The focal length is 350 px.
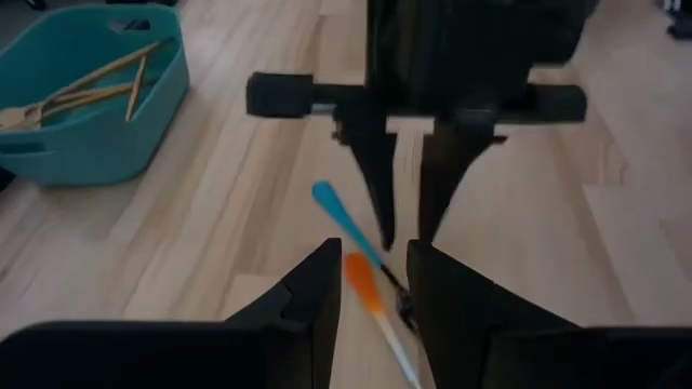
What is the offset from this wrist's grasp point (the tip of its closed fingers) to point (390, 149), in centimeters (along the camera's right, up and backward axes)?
(1.4, 4.6, -8.7)

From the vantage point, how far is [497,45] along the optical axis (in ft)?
0.453

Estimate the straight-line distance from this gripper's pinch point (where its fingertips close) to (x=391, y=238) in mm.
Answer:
110

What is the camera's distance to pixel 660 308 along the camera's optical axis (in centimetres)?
22.6

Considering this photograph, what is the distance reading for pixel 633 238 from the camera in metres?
0.259

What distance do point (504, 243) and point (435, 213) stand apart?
85 millimetres

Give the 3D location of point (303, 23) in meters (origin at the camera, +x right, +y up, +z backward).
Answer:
(-0.064, 0.250, -0.499)

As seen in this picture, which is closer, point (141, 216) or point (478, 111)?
point (478, 111)

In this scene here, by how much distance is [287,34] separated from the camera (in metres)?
0.483

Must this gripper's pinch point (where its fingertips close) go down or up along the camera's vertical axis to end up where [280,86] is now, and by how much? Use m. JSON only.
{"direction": "up", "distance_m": 0.073}

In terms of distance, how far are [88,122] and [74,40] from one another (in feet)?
0.564

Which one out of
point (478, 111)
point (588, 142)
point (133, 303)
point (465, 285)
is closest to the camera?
point (465, 285)

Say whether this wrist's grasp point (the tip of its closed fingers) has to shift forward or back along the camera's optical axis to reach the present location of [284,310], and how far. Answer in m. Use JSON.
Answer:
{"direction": "back", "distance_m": 0.047}

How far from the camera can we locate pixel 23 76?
1.106 feet

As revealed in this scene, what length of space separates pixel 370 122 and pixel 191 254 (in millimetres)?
177

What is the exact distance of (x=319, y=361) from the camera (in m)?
0.069

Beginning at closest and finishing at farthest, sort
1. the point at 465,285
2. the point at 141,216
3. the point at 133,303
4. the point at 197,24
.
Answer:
1. the point at 465,285
2. the point at 133,303
3. the point at 141,216
4. the point at 197,24

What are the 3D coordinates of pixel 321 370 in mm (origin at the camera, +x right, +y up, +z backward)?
(-5, -35, -71)

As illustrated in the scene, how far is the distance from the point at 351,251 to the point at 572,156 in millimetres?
220

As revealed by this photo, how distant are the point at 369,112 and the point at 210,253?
0.169m

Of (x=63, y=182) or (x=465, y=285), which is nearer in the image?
(x=465, y=285)

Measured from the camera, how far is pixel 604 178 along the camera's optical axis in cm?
29.5

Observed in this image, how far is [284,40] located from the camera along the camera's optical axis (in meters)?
0.470

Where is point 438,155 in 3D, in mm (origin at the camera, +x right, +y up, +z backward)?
(53, 25, -206)

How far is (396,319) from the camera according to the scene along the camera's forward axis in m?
0.230

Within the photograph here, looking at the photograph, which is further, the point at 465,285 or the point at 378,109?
the point at 378,109

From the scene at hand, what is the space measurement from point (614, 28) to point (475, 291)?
548 millimetres
